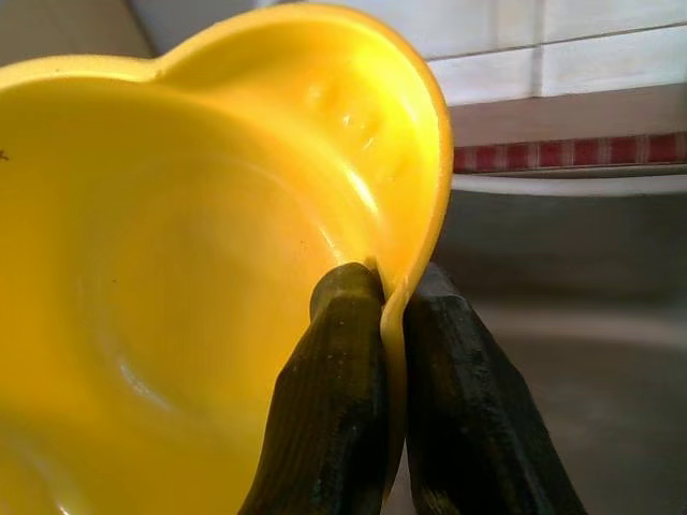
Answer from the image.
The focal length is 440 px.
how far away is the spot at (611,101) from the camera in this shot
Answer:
Roughly 29.3cm
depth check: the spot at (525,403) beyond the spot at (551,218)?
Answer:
No
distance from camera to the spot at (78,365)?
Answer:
Roughly 12.2cm
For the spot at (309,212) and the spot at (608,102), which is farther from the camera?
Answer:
The spot at (608,102)
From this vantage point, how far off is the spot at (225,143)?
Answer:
Roughly 10.2cm
